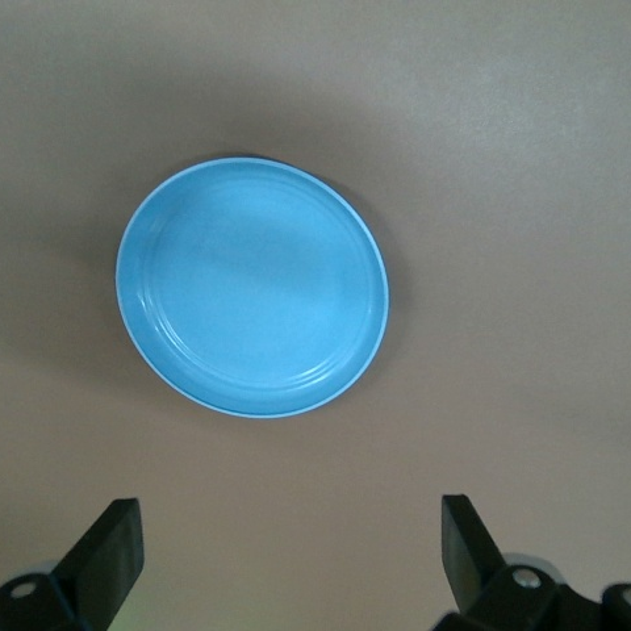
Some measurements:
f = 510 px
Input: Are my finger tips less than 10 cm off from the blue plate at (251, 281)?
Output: No
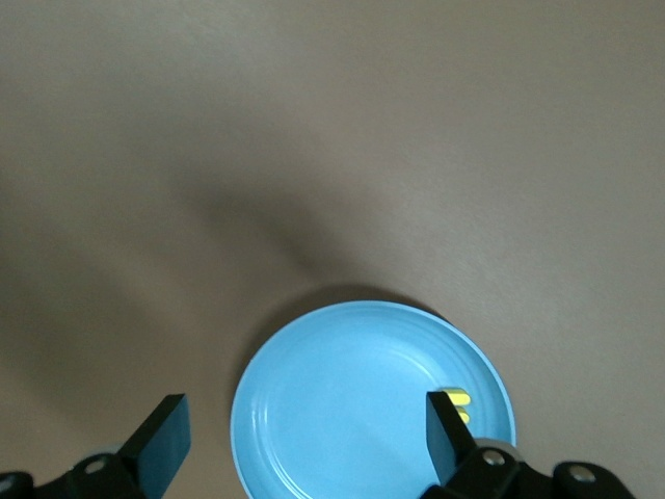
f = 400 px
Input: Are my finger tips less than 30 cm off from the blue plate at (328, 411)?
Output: Yes
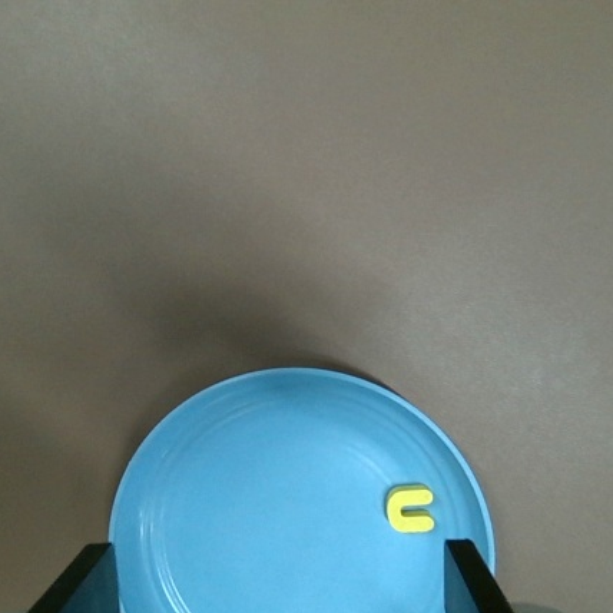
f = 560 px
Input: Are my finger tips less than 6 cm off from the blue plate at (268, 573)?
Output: No
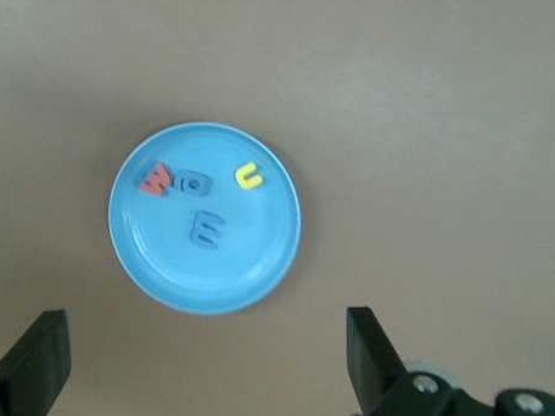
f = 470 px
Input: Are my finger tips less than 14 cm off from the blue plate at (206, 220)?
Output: No
